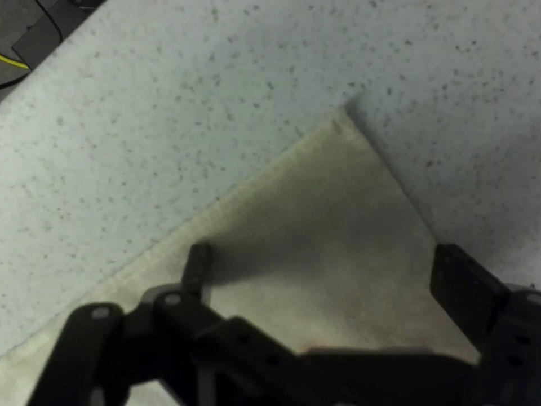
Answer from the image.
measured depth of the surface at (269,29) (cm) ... 13.6
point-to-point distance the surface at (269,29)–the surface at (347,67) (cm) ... 2.9
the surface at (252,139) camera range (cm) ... 14.9
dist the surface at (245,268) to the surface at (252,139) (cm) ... 5.3
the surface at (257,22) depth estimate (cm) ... 13.5
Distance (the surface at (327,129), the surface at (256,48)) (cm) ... 3.7
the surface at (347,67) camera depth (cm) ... 14.2
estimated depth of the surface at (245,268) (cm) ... 16.6
